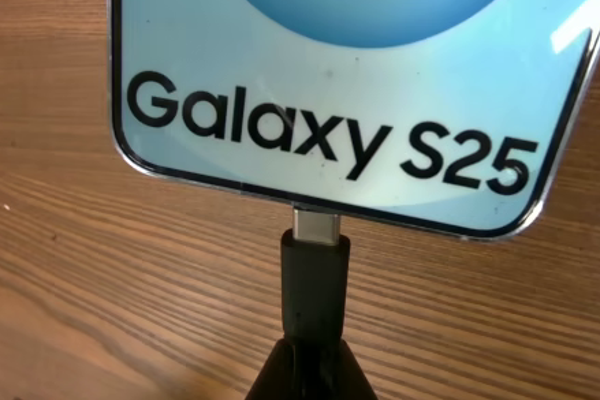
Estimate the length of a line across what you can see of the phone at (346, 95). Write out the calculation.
Actual size ≈ 6.7 cm
Edges: (112, 95), (582, 95)
Apparent size = 582 − 112 = 470 px
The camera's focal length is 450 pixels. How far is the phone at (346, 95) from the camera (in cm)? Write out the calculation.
Distance = focal length × actual size / apparent size = 450 × 6.7 / 470 = 6.4 cm
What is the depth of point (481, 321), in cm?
23.3
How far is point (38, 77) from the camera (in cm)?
36.0
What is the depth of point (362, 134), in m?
0.064
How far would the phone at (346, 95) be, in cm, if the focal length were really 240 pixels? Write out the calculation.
Distance = focal length × actual size / apparent size = 240 × 6.7 / 470 = 3.4 cm
